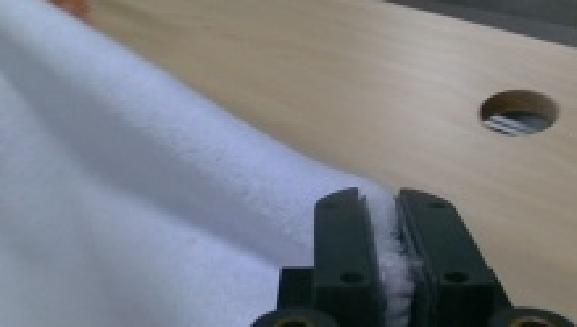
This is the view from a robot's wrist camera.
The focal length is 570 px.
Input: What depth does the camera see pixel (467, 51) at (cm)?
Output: About 43.2 cm.
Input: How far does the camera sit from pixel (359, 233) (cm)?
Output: About 8.9 cm.
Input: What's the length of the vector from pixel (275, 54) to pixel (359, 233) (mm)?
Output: About 420 mm.
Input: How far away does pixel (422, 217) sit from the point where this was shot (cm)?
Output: About 9.5 cm.
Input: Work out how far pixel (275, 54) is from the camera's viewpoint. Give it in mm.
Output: About 496 mm.
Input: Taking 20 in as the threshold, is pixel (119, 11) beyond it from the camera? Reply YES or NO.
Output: YES.
